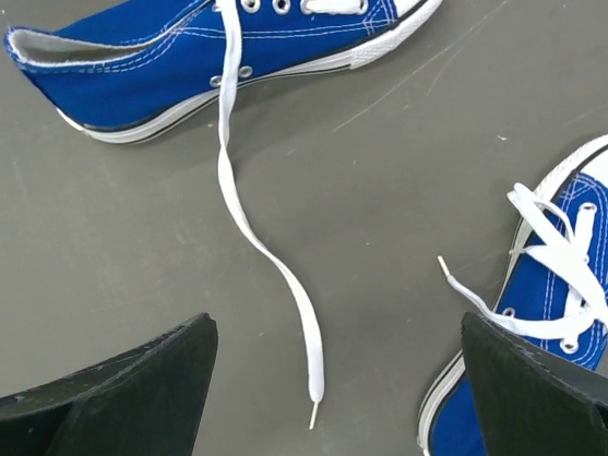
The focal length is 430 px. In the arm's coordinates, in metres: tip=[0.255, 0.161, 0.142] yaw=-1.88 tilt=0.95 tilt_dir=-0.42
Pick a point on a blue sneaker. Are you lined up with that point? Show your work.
Blue sneaker: at (593, 229)
Where the gripper would land if lowered vertically: (312, 310)
Error right in the picture ≈ 0.162 m
Error up in the picture ≈ 0.049 m
Picture right, in the arm's axes = (cos(yaw), sin(yaw)) = (cos(-1.88), sin(-1.88)) = (-0.304, -0.953)
Picture up, in the arm's axes = (-sin(yaw), cos(yaw)) = (0.953, -0.304)
Move = error right × picture right + error up × picture up = 0.162 × (-0.304, -0.953) + 0.049 × (0.953, -0.304) = (-0.003, -0.169) m
Target = tip + move = (0.255, 0.161) + (-0.003, -0.169) = (0.252, -0.008) m
Distance to move = √((-0.003)² + (-0.169)²) = 0.169 m
Lined up (within 0.02 m)? 0.169 ≥ 0.02, so no
